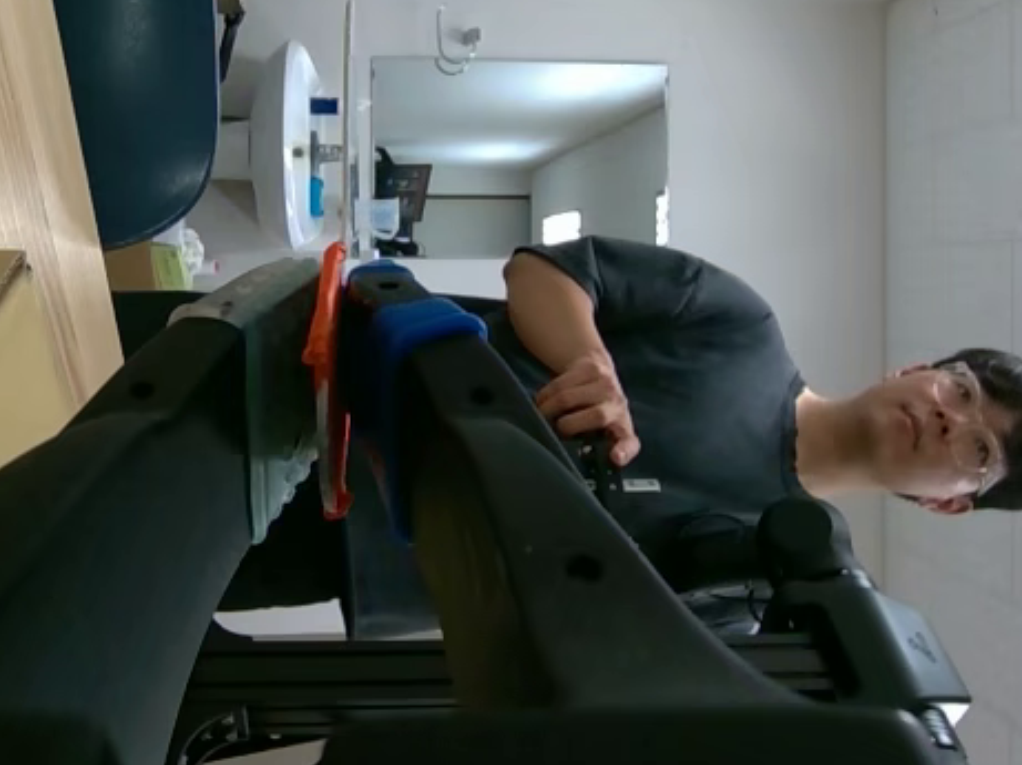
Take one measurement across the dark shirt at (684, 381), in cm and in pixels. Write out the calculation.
Physical span ≈ 36.0 cm
Edges: (637, 244), (730, 512)
Apparent span = √((730 - 637)² + (512 - 244)²) = 284 px
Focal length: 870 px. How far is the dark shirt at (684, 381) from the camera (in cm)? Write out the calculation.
Depth = focal length × physical span / apparent span = 870 × 36.0 / 284 = 110.3 cm
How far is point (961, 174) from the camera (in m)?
2.533
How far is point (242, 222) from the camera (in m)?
2.798
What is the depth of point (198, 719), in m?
0.832
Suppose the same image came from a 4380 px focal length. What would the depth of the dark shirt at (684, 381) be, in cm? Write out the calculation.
Depth = focal length × physical span / apparent span = 4380 × 36.0 / 284 = 555.2 cm
